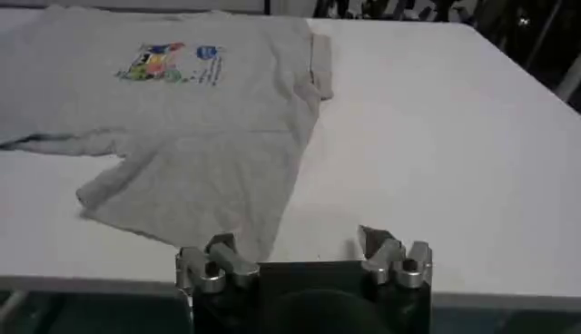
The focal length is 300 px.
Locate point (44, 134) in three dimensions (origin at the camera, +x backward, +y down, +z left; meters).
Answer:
(-0.333, -0.043, 0.280)

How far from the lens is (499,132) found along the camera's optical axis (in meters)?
0.360

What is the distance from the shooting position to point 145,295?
8.85 inches

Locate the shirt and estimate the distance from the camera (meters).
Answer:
[209,153], 0.317 meters

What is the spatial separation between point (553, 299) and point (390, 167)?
0.162 metres

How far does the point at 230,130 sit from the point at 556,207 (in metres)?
0.336

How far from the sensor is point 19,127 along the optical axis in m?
0.343

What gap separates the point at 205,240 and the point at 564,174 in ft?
1.187

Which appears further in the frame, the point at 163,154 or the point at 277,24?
the point at 277,24

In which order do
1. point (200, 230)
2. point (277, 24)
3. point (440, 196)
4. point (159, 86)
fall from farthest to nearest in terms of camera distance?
point (277, 24), point (159, 86), point (440, 196), point (200, 230)

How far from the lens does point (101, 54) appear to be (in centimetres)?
49.5

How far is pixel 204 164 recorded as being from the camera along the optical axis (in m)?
0.306

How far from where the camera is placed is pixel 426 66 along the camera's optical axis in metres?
0.484

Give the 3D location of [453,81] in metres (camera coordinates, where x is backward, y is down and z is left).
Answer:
(-0.452, -0.139, -0.241)

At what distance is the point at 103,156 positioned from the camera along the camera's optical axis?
1.030 feet

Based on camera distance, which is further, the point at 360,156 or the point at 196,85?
the point at 196,85

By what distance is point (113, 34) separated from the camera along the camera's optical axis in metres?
0.560

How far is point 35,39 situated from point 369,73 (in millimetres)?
588
